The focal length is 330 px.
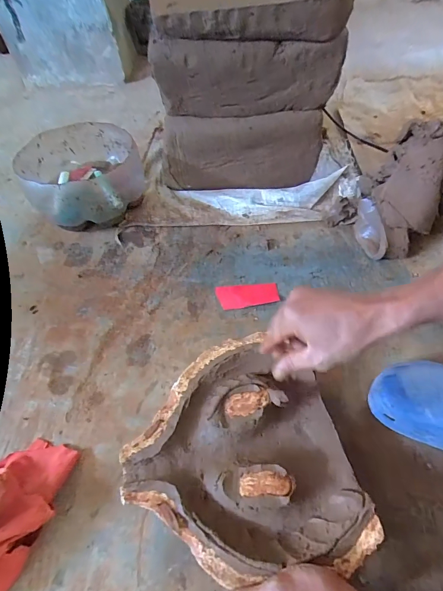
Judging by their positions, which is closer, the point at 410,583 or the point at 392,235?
the point at 410,583

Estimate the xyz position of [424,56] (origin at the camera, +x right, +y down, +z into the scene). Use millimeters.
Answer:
(727, -854, 1190)

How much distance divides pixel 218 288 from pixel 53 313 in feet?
0.970

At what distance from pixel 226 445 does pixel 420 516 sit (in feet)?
0.815

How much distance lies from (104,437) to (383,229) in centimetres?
57.6

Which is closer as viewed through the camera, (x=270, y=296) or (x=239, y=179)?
(x=270, y=296)

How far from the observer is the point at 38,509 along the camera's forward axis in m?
0.387

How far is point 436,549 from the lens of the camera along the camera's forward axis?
0.383 metres

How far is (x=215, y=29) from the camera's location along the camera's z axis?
1.632 ft

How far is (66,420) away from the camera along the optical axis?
0.480 m

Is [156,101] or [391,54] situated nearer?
[156,101]

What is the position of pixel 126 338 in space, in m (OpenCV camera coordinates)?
(-0.158, 0.072, 0.557)

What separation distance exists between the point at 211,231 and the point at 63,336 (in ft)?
1.135

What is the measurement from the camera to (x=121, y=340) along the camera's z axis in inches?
21.81

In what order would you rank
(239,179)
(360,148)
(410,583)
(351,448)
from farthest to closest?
(360,148) > (239,179) > (351,448) > (410,583)

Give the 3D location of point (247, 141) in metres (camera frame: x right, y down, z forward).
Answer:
(0.053, -0.306, 0.662)

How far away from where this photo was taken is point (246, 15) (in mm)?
479

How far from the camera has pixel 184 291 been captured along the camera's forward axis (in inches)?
23.94

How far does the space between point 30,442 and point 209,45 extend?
0.648 meters

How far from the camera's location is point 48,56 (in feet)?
3.572

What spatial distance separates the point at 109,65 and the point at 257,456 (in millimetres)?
1308

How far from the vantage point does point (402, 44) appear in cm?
130.0

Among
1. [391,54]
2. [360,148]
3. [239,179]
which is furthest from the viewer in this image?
[391,54]
